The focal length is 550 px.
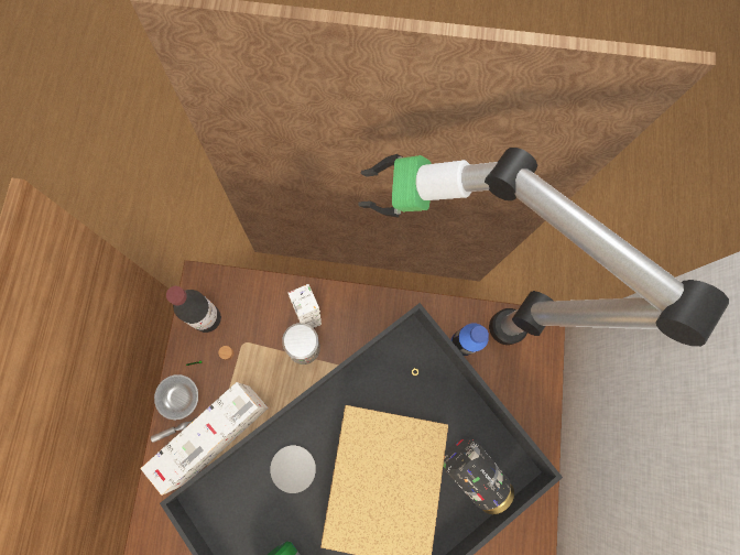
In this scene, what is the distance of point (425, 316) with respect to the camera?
42.20 inches

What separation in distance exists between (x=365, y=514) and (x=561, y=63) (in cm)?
79.5

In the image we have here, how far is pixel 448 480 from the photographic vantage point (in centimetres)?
106.9

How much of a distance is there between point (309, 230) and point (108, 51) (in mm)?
1258

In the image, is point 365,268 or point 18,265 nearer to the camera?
point 18,265

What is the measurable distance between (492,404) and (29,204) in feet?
2.88

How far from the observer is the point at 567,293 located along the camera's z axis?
79.97 inches

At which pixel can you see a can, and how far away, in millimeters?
(301, 344), 993 millimeters

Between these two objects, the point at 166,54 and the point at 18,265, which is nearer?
the point at 18,265

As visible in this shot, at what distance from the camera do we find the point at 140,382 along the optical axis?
4.642 ft

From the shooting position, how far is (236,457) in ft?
3.45

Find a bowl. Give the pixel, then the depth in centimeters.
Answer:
[176,396], 107.1 centimeters

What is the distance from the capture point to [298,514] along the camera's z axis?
3.400 ft

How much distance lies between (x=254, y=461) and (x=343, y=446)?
0.614 ft

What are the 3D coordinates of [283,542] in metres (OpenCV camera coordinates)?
(-0.159, 0.486, 1.004)

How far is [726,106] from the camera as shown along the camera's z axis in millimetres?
2252

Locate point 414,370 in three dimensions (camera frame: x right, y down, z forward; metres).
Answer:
(0.088, 0.187, 1.115)

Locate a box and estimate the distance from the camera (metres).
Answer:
(305, 306), 0.947 metres

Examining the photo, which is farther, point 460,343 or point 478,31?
point 460,343

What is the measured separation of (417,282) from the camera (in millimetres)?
2007
